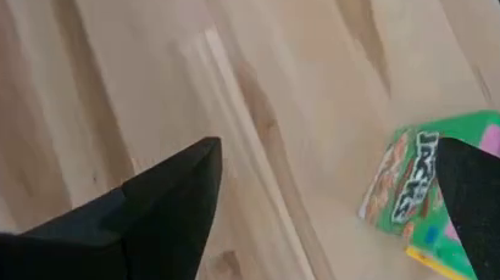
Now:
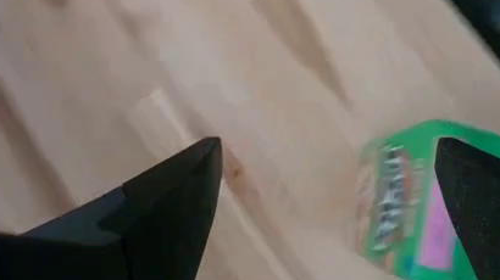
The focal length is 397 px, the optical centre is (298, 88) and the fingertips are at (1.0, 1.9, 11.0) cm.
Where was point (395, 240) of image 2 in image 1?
[418, 213]
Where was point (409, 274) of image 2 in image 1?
[431, 242]
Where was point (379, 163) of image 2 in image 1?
[409, 146]
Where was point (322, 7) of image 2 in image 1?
out of view
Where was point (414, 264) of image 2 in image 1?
[438, 233]
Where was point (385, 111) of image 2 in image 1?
[422, 101]
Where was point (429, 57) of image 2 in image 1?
[474, 59]
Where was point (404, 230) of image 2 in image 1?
[430, 204]
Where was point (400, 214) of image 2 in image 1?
[426, 191]
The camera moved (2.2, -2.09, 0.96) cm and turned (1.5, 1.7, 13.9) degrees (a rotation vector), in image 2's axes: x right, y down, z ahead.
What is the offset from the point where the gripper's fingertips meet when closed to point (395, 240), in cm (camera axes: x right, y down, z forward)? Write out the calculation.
Match in image 1: (418, 213)
Lens distortion: small
Corrected for the turn = (418, 213) rotated by (-1.5, -1.7, -13.9) degrees = (434, 192)
Disparity in y = 192 - 240 = -48 px
Pixels from centre = 192 - 88 = 104 px
Depth = (focal length * move down - pixels from centre * move ahead) / disparity = (397 * (-2.09) - 104 * 0.96) / (-48) = (-829.73 - 99.84) / (-48) = -929.57 / (-48) = 19.4 cm
Right of the camera = (x - centre x) * depth / focal length = (395 - 298) * 19.4 / 397 = 4.7 cm
Down from the camera = (y - centre y) * depth / focal length = (240 - 88) * 19.4 / 397 = 7.4 cm
Offset = (right, down, depth) - fingertips = (4.7, 7.4, 19.4) - (1.0, 1.9, 11.0) = (3.7, 5.5, 8.4) cm
Between the fingers? no
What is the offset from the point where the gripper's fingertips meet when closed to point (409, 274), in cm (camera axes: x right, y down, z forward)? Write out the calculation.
Match in image 1: (431, 242)
Lens distortion: small
Corrected for the turn = (431, 242) rotated by (-1.5, -1.7, -13.9) degrees = (453, 217)
Disparity in y = 217 - 274 = -57 px
Pixels from centre = 217 - 88 = 129 px
Depth = (focal length * move down - pixels from centre * move ahead) / disparity = (397 * (-2.09) - 129 * 0.96) / (-57) = (-829.73 - 123.84) / (-57) = -953.57 / (-57) = 16.7 cm
Right of the camera = (x - centre x) * depth / focal length = (409 - 298) * 16.7 / 397 = 4.7 cm
Down from the camera = (y - centre y) * depth / focal length = (274 - 88) * 16.7 / 397 = 7.8 cm
Offset = (right, down, depth) - fingertips = (4.7, 7.8, 16.7) - (1.0, 1.9, 11.0) = (3.7, 5.9, 5.7) cm
Between the fingers? no
